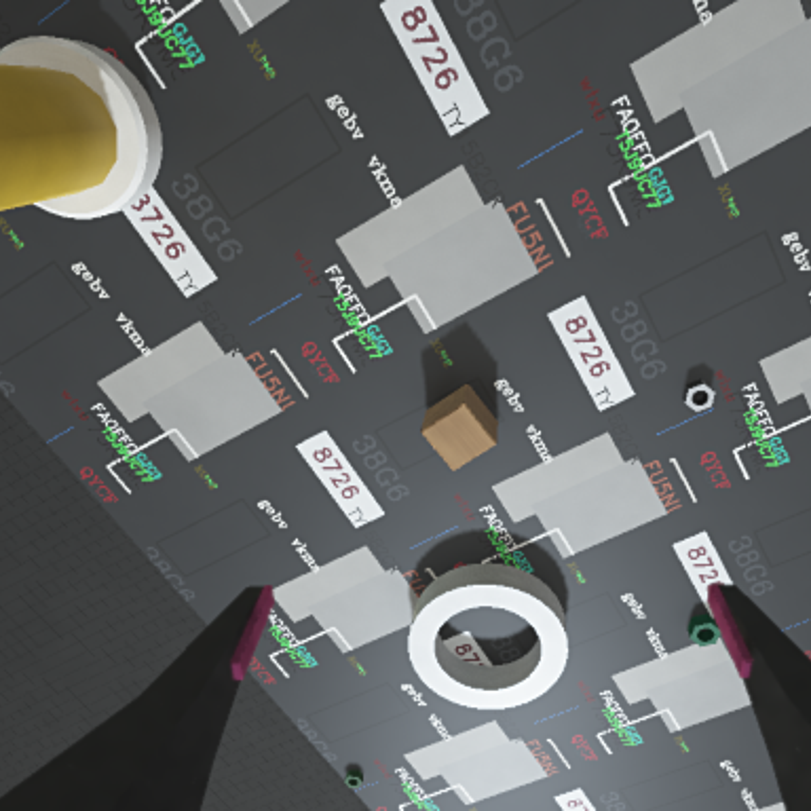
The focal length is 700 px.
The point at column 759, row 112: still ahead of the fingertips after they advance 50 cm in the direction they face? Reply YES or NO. NO
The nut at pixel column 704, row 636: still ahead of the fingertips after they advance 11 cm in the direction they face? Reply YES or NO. YES
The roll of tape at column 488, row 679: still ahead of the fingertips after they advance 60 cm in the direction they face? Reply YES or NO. NO
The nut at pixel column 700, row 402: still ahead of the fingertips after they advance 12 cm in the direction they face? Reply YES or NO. YES
